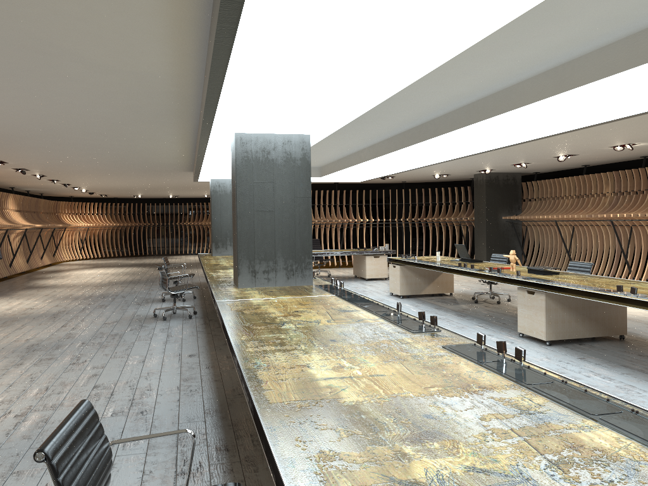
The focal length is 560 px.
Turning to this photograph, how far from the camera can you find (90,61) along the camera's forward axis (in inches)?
173

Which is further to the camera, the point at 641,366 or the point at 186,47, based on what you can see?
the point at 641,366

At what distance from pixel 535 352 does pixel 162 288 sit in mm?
5813

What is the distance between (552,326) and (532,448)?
16.9 ft

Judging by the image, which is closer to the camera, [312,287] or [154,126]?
[312,287]

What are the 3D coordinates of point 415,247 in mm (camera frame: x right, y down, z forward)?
(3716, 559, 22801)

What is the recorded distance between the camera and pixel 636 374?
17.5 feet

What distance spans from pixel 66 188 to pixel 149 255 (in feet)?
29.9

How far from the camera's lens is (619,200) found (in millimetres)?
12243

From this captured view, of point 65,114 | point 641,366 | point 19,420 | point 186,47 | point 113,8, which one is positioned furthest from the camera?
point 65,114

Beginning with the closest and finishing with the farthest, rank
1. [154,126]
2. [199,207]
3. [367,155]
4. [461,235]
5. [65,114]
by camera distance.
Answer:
[65,114] → [154,126] → [367,155] → [461,235] → [199,207]

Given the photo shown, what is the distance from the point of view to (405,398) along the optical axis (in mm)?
2363

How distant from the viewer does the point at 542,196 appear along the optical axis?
15.1m

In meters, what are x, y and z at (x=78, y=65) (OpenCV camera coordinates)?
(-1.97, -1.34, 4.49)

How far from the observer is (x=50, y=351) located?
22.0 feet

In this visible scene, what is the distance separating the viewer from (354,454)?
1.81 m

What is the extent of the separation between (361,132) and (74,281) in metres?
10.5

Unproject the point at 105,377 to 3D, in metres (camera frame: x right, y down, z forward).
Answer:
(-2.14, 1.42, 5.52)

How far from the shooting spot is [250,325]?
4.11 meters

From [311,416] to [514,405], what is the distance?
824 mm

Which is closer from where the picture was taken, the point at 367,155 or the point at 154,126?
the point at 154,126

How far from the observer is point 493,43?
4081 millimetres

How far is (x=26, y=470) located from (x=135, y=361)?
8.89 feet
